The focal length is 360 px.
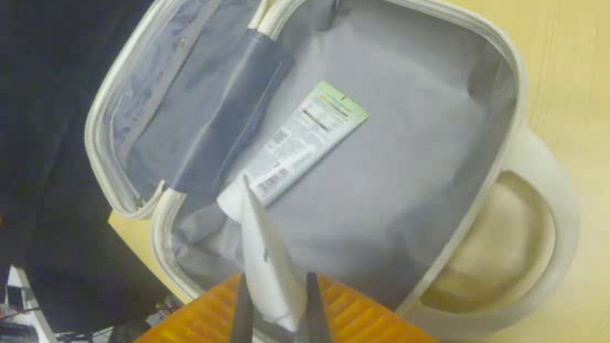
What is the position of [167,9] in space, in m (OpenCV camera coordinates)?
(-0.174, -0.231, 0.381)

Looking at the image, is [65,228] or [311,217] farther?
[65,228]

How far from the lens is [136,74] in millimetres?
388

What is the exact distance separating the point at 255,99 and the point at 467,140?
178 mm

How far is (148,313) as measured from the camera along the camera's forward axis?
115.9 centimetres

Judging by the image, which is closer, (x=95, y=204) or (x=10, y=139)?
(x=10, y=139)

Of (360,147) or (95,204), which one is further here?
(95,204)

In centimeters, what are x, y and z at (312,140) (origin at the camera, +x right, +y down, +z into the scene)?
(0.7, -2.9, 29.1)

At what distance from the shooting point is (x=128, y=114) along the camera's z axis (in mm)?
378

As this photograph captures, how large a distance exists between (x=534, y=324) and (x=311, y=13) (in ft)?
1.105

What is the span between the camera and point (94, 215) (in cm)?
99.4

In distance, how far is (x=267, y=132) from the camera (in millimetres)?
313

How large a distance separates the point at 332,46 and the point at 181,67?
0.172 metres

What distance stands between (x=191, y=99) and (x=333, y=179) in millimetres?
157

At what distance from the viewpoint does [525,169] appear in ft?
0.597

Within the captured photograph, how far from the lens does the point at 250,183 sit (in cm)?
29.3

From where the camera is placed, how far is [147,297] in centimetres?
115.4
